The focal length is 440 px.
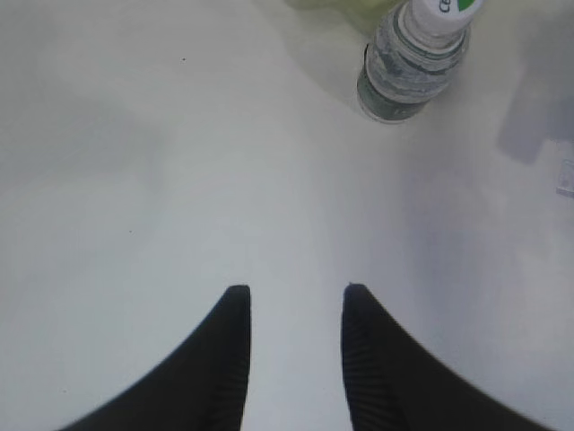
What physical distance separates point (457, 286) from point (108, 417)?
36.1 centimetres

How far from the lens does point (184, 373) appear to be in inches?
3.03

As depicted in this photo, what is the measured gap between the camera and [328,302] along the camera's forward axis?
1.269 feet

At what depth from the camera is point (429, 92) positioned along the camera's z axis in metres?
0.289

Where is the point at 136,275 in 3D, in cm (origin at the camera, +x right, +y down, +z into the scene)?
(-13.7, 6.8, 40.2)

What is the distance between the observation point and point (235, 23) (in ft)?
1.312

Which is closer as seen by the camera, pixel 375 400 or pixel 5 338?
pixel 375 400

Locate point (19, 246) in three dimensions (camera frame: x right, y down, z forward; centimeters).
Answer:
(-24.8, 4.2, 41.2)

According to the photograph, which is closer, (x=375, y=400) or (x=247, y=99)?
(x=375, y=400)

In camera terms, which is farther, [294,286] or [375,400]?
[294,286]

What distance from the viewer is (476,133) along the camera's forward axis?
380mm

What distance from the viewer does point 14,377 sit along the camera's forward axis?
16.10 inches

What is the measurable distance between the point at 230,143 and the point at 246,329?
0.304 meters

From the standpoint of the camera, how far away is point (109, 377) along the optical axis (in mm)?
402

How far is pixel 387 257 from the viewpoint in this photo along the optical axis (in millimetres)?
383

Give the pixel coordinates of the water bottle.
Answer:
(414,58)

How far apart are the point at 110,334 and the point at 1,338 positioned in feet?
0.345

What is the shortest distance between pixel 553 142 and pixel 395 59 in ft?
0.643
